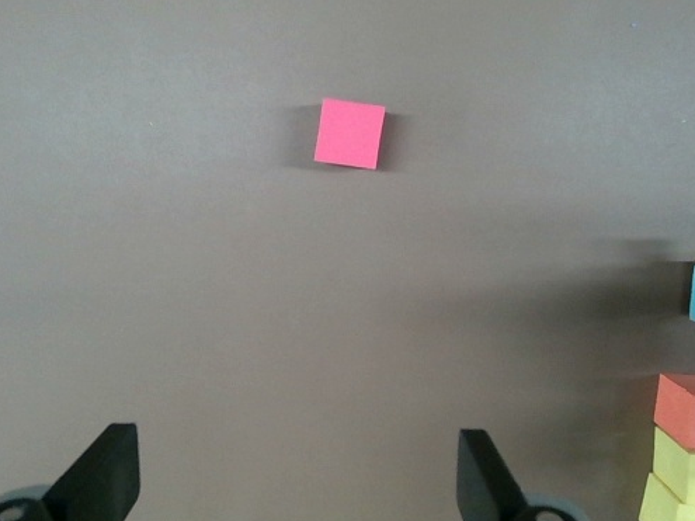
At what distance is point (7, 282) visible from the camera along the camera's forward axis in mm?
604

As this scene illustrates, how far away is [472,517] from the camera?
13.5 centimetres

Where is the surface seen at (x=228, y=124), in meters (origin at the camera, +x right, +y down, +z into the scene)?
(-0.127, -0.145, 0.573)

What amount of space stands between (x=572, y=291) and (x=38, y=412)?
0.63 metres

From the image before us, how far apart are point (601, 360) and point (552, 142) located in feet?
0.83

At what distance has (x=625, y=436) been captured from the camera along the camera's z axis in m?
0.64

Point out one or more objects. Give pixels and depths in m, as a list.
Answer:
- red block (350,135): 0.517 m

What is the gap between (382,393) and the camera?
0.63 metres

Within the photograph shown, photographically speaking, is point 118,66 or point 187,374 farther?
point 187,374

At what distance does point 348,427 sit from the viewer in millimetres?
636

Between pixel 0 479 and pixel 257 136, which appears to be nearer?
pixel 257 136

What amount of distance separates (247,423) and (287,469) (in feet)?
0.24

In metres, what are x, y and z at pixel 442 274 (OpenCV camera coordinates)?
(0.105, 0.015, 0.603)

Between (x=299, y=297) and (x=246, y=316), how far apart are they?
6.5 centimetres

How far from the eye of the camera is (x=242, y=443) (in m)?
0.64

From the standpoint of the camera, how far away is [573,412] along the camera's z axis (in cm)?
63.3

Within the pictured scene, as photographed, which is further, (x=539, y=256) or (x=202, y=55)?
(x=539, y=256)

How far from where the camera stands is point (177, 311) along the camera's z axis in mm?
610
